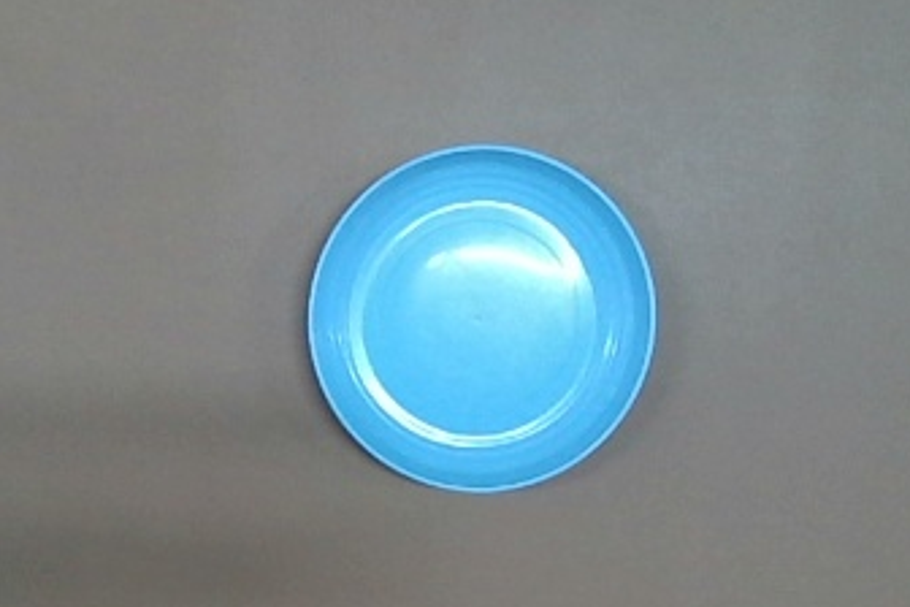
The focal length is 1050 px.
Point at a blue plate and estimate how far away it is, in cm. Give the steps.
Pixel: (483, 288)
Edges: (310, 319), (654, 319)
Span in the image = 654 − 310 = 344 px
Real span ≈ 19.6 cm
Depth = focal length × real span ÷ span in the image = 1050 × 19.6 ÷ 344 = 59.8 cm
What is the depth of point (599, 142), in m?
0.604
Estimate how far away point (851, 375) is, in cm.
61.3
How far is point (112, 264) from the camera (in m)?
0.627
